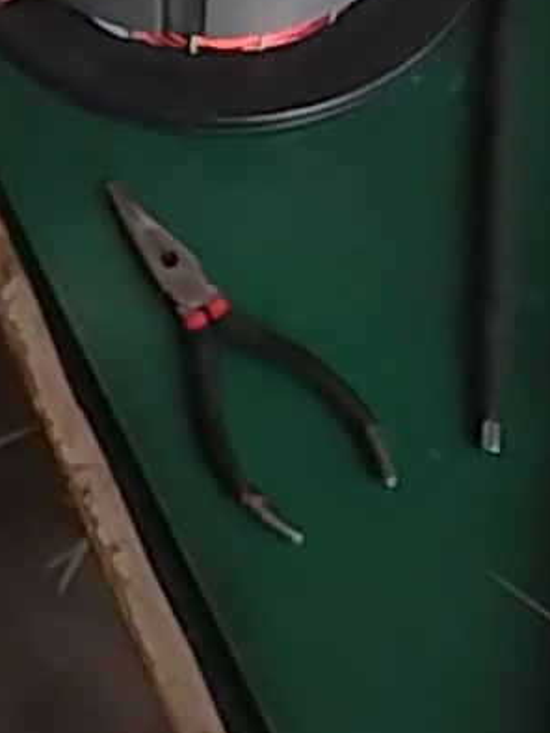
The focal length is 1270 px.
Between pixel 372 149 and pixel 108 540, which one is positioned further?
pixel 372 149

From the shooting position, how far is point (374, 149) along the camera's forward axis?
17.22 inches

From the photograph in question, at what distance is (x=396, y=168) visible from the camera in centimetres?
43.6

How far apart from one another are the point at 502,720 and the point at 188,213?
183 millimetres

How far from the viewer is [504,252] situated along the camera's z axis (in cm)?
42.7

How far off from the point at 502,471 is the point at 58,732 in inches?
31.80

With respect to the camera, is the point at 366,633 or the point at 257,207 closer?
the point at 366,633

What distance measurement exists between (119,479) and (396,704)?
0.343 ft

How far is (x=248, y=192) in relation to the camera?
42.4cm

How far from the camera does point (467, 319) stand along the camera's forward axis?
0.419 m

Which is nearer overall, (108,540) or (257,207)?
(108,540)

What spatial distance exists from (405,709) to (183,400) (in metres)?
0.112

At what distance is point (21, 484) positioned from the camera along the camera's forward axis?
3.870 feet

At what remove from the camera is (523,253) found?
0.429 metres

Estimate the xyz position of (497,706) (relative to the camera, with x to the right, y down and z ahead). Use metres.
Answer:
(0.063, 0.098, 0.377)

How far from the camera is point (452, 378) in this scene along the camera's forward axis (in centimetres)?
40.8

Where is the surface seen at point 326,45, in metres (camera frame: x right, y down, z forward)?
(0.017, -0.106, 0.422)

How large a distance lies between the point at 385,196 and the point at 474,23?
0.229 ft

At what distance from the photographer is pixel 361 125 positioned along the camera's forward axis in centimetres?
43.8

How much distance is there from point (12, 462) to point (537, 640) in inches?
34.14

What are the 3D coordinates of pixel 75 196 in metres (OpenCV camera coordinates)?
(-0.066, -0.056, 0.413)
